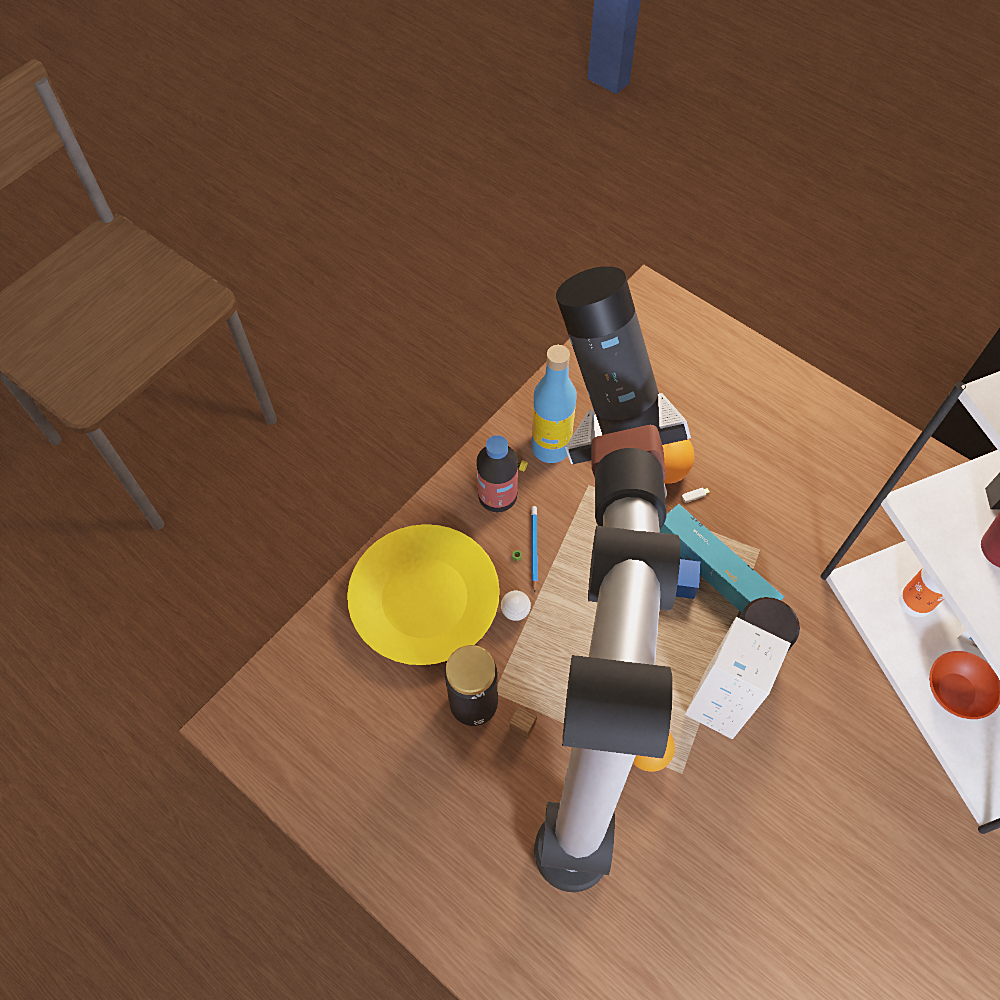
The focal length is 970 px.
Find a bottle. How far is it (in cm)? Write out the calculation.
Position in the image: (610, 349)
Opposite edges: (578, 361), (644, 343)
Apparent size = √((644 − 578)² + (361 − 343)²) = 68 px
True size ≈ 7.3 cm
Distance from the camera = focal length × true size ÷ apparent size = 970 × 7.3 ÷ 68 = 104.1 cm
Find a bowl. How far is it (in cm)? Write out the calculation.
Position in the image: (965, 685)
Opposite edges: (964, 651), (964, 718)
Apparent size = 718 − 651 = 67 px
True size ≈ 8.6 cm
Distance from the camera = focal length × true size ÷ apparent size = 970 × 8.6 ÷ 67 = 124.5 cm
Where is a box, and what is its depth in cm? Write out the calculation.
Position in the image: (717, 561)
Opposite edges: (705, 578), (730, 549)
Apparent size = √((730 − 705)² + (578 − 549)²) = 38 px
True size ≈ 5.4 cm
Distance from the camera = focal length × true size ÷ apparent size = 970 × 5.4 ÷ 38 = 137.8 cm
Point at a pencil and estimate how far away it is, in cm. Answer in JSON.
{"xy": [534, 545], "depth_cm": 138.4}
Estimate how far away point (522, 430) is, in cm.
148.5
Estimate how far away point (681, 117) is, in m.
2.970
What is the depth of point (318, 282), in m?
2.664
